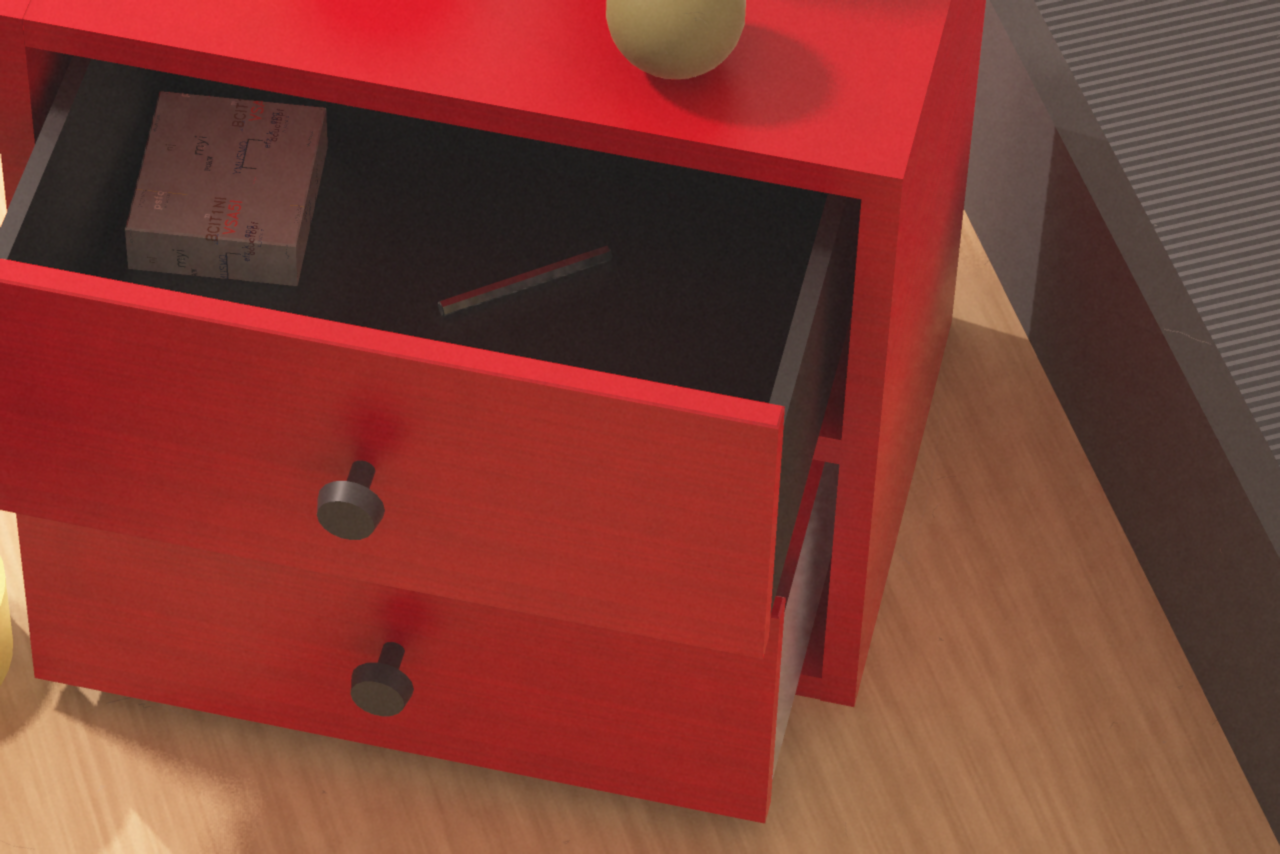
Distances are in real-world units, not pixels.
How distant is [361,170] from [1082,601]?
39.3 centimetres

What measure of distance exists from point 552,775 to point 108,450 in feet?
0.93

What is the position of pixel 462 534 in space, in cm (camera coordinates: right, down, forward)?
(-7.2, 4.4, 203.9)

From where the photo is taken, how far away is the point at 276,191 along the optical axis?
7.154 feet

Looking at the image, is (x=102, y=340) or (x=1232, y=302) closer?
(x=102, y=340)

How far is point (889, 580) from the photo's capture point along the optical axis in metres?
2.32

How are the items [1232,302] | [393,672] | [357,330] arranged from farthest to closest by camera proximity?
[1232,302], [393,672], [357,330]

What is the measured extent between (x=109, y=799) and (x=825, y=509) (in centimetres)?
34.5

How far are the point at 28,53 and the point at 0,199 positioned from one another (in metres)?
0.40

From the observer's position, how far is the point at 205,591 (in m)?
2.17

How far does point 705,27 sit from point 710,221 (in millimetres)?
222

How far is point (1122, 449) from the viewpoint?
2317 mm

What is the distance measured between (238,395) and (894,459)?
0.36 meters

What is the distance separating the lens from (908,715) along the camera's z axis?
7.450 ft

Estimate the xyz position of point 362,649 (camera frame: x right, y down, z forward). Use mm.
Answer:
(-121, 97, 2178)

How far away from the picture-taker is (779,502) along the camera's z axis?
202.2 cm

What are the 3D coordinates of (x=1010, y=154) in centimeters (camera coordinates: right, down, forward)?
(17.6, -13.0, 238.0)

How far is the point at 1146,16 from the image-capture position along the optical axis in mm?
3809

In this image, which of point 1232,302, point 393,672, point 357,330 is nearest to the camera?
point 357,330

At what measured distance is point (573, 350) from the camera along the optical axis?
2.16 metres

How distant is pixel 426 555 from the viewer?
2.06 meters

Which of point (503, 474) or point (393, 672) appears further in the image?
point (393, 672)
